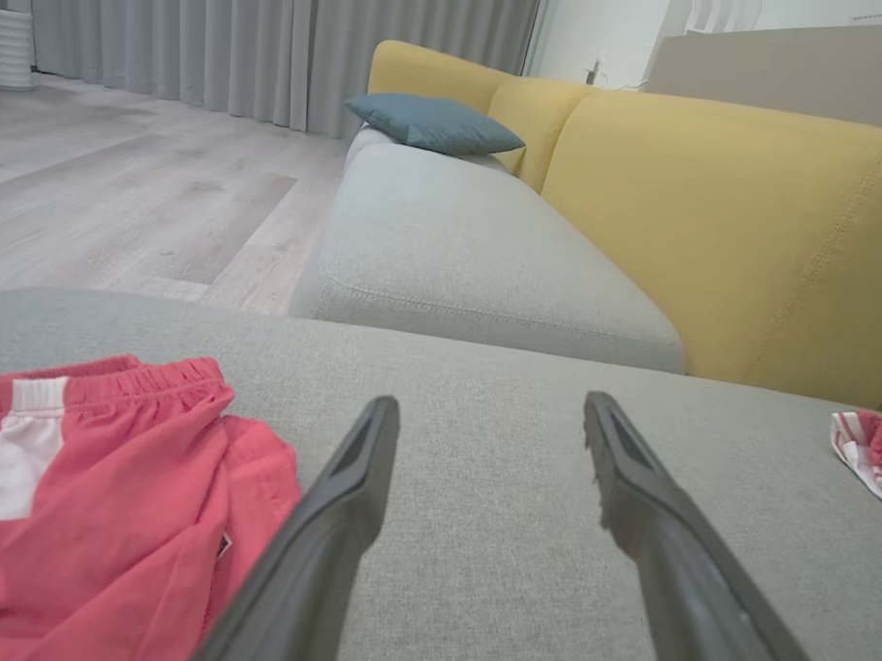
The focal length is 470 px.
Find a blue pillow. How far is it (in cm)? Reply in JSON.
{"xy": [430, 123], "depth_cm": 150.8}
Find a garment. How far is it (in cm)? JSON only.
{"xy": [83, 508], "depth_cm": 14.2}
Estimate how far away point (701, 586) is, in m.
0.06
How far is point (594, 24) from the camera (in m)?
2.13
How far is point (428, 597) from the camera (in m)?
0.20
